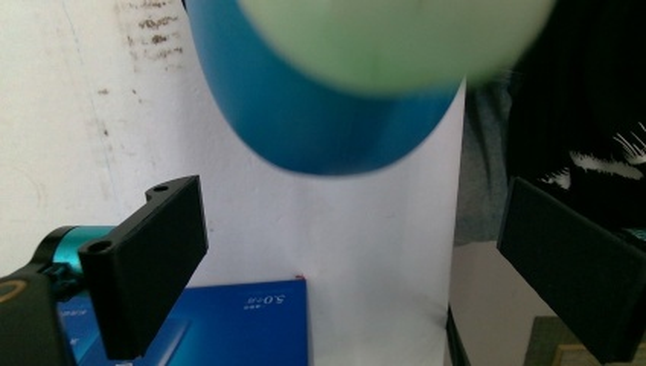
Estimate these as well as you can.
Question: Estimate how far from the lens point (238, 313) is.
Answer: 27.3 centimetres.

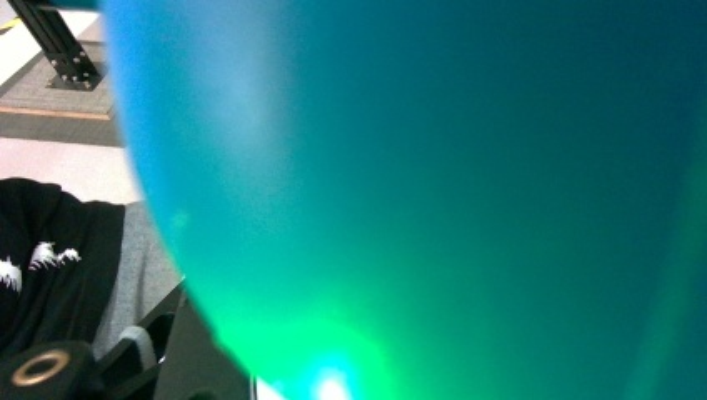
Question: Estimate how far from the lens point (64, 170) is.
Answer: 110.1 centimetres.

